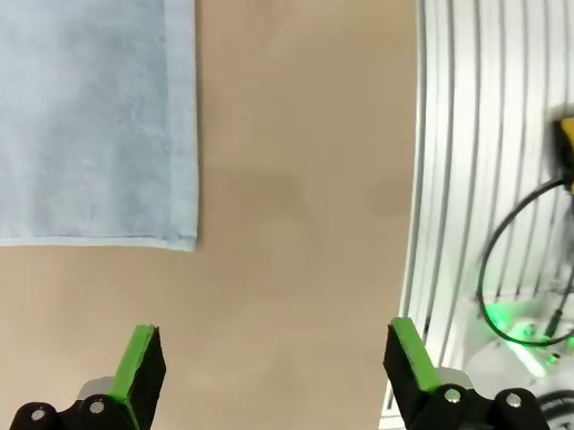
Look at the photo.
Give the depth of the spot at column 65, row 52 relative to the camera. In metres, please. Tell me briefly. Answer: The spot at column 65, row 52 has a depth from the camera of 0.223 metres.
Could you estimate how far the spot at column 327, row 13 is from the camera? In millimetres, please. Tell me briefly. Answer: In this image, the depth of the spot at column 327, row 13 is roughly 218 millimetres.
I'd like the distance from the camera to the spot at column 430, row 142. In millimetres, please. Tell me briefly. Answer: From the lens, the spot at column 430, row 142 is about 384 millimetres away.
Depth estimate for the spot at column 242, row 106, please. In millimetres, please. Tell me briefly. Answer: The range from the camera to the spot at column 242, row 106 is 237 millimetres.
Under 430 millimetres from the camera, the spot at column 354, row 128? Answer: Yes
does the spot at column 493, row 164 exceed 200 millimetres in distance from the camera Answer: Yes
